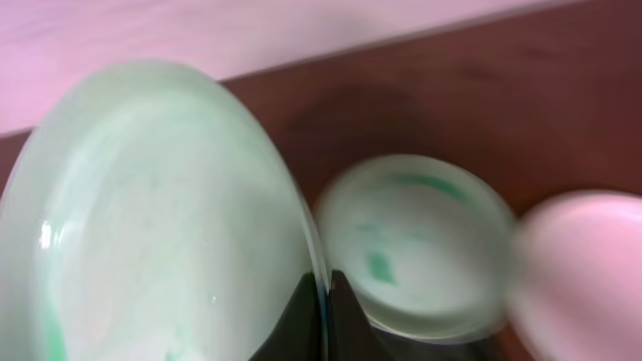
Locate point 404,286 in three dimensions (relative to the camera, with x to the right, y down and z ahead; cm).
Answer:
(8.7, 10.7, 32.5)

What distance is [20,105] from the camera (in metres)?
0.497

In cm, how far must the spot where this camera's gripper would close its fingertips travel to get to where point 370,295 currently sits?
25.2

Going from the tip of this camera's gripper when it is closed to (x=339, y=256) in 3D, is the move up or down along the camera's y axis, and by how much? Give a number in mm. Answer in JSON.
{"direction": "down", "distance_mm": 47}

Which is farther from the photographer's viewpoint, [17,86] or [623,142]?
[17,86]

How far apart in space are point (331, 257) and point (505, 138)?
9.41 inches

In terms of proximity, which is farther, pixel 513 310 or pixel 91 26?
pixel 91 26

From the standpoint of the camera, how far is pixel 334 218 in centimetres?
36.9

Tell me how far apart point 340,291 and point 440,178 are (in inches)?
12.48

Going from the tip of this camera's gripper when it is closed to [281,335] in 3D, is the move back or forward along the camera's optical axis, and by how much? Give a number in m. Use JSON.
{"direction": "back", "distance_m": 0.034}

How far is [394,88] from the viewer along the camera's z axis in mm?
424

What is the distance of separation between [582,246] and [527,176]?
0.272 ft

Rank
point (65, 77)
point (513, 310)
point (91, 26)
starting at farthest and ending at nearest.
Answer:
point (65, 77), point (91, 26), point (513, 310)

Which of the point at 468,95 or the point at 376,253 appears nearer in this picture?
the point at 376,253

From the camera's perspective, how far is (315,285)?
82mm

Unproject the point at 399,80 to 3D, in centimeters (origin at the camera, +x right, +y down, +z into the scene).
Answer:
(10.7, -12.9, 42.7)

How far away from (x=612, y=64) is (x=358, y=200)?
342 mm

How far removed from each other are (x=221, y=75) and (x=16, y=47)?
0.242 meters

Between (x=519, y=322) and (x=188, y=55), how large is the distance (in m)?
0.483

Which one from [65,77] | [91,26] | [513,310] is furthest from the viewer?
[65,77]

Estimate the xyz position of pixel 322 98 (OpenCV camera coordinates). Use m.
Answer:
(0.006, -0.108, 0.437)

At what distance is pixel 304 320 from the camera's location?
0.066 m

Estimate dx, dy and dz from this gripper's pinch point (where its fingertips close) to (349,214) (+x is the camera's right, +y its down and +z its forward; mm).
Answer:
(36, 5, 273)

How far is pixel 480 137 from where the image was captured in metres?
0.376

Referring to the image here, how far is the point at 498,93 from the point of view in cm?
39.4

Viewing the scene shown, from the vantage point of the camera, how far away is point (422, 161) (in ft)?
1.238

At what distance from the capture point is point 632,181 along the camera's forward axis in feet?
1.077
